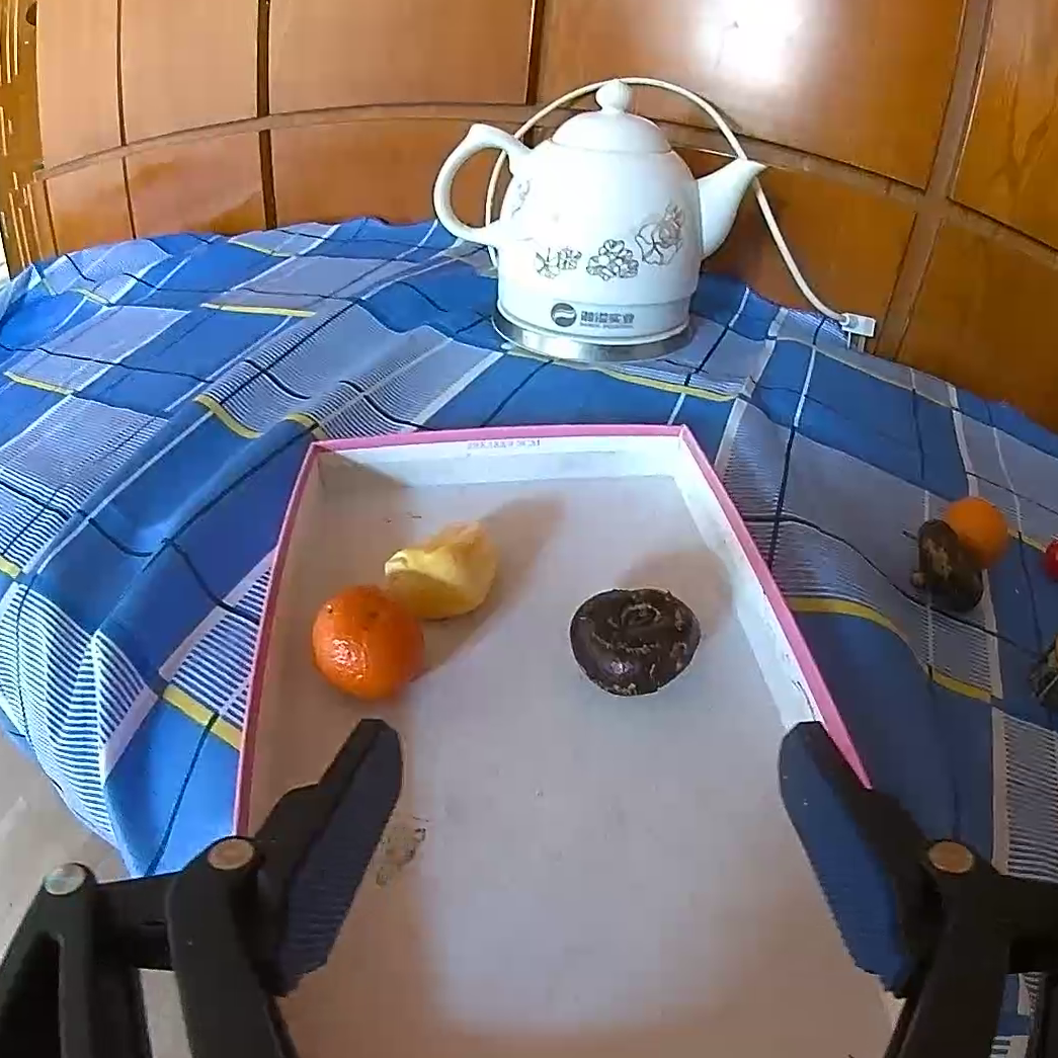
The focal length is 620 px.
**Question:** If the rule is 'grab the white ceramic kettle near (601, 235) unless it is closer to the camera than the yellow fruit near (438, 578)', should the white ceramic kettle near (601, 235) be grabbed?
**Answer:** yes

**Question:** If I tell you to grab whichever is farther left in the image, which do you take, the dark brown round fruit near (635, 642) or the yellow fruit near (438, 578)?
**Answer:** the yellow fruit

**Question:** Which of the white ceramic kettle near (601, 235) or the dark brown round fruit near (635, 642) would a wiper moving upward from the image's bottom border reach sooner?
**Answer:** the dark brown round fruit

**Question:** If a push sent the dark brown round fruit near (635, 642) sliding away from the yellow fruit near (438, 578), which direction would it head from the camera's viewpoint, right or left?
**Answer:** right

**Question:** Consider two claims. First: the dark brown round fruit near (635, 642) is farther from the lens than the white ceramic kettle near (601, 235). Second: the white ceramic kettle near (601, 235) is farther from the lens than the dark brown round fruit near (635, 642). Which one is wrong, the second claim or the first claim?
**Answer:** the first claim

